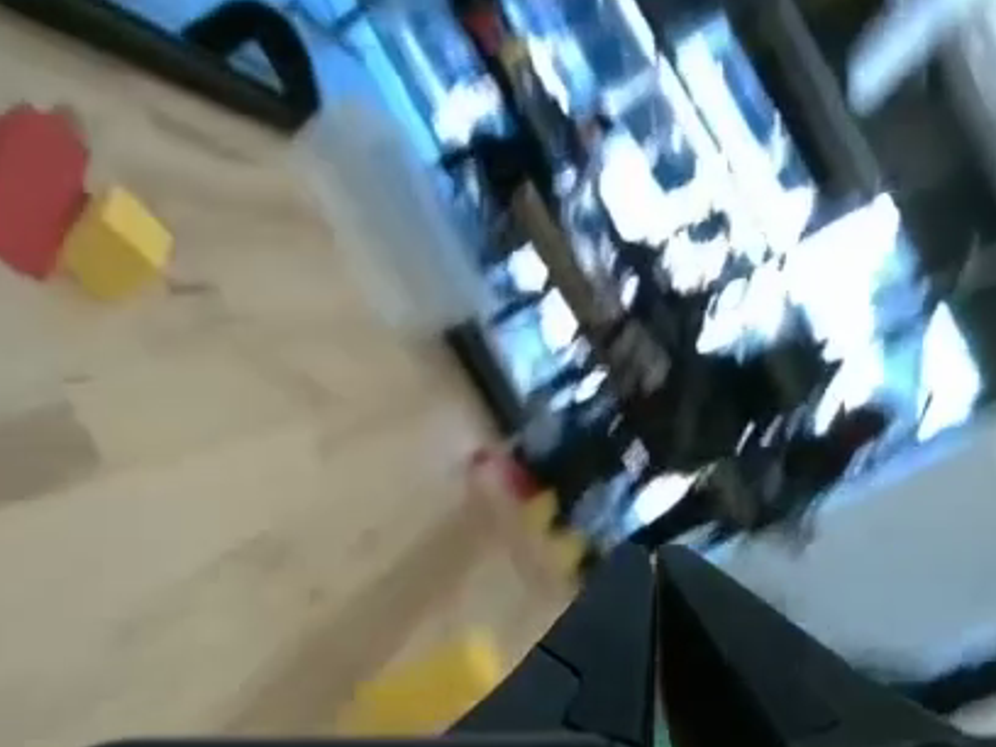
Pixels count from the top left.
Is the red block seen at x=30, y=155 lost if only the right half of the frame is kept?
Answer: yes
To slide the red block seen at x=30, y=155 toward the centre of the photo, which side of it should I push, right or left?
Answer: left
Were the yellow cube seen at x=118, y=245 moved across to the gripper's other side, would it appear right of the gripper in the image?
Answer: yes
